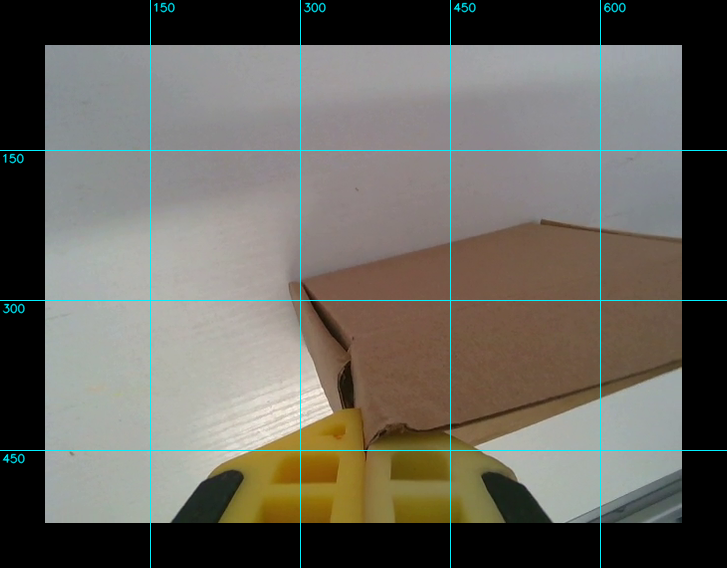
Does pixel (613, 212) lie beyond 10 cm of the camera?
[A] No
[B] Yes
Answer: [B]
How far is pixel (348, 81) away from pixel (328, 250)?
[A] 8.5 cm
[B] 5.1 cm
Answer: [A]
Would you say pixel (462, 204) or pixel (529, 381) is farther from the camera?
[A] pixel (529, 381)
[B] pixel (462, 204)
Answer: [B]
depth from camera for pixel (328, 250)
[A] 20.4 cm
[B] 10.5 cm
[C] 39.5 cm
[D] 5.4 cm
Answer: [A]
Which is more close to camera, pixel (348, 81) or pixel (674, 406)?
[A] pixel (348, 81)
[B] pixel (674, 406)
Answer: [A]
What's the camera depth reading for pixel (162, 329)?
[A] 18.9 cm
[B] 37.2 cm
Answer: [A]
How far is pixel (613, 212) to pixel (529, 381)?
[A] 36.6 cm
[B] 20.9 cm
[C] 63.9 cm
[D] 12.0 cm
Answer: [B]
